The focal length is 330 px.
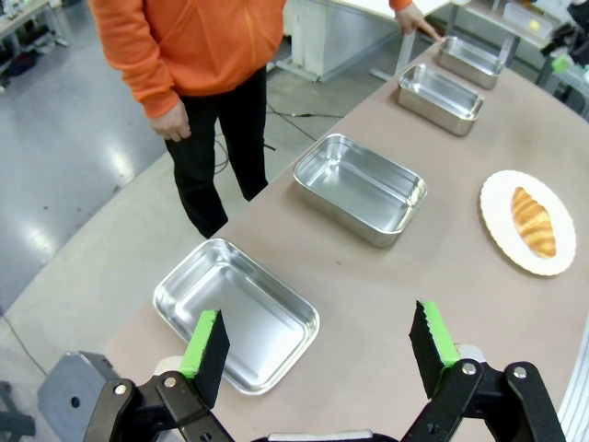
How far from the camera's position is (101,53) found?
258.2cm

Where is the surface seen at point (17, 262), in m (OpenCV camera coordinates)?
(-1.582, 0.211, 1.427)

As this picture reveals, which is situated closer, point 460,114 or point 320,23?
point 460,114

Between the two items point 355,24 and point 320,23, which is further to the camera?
point 355,24

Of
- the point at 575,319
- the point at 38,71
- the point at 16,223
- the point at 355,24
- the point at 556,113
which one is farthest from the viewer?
the point at 38,71

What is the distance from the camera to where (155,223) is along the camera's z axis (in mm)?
1569

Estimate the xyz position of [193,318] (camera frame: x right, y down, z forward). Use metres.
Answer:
(-0.133, 0.122, 0.419)

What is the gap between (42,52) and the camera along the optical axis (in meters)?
2.79

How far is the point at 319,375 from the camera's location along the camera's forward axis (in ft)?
1.26

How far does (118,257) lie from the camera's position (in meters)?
1.47

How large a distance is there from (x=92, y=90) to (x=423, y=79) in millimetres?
2596

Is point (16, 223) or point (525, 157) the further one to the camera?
point (16, 223)

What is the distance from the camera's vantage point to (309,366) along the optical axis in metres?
0.39

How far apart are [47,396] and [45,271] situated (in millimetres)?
970

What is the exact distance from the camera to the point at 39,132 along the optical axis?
1.99 metres

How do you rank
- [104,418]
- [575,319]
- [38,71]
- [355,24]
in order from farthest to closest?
[38,71]
[355,24]
[575,319]
[104,418]

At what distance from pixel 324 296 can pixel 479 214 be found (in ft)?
1.02

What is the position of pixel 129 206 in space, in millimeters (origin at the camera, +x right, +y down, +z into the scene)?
(-874, -102, 1623)

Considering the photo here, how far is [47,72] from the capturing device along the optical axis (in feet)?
8.22

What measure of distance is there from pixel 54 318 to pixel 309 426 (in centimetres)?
153.0

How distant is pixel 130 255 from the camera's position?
1.48 meters

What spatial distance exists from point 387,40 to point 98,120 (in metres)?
2.46

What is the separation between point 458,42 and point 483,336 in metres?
0.80
